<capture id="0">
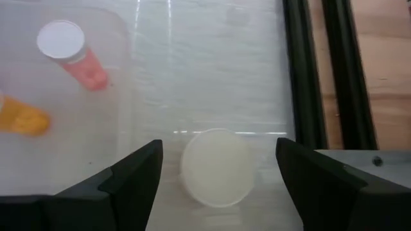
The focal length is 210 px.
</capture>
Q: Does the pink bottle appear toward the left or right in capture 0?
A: left
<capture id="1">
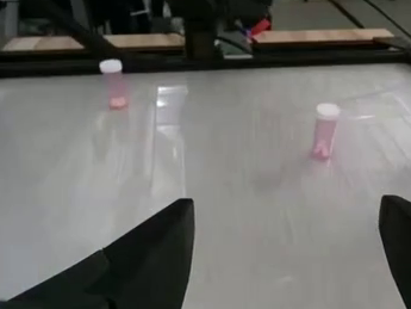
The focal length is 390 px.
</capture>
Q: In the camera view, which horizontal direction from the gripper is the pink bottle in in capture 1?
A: right
